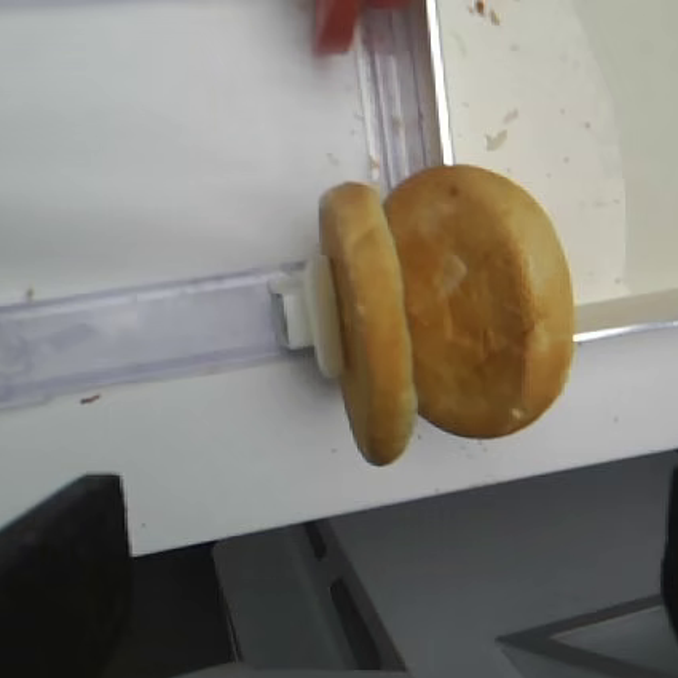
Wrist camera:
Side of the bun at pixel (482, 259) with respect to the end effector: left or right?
right
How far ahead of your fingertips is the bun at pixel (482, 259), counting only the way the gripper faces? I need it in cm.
12.9
